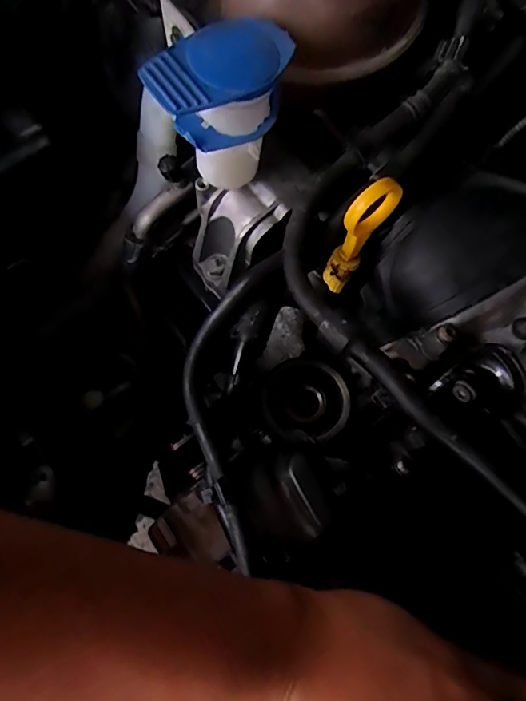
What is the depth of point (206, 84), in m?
0.29
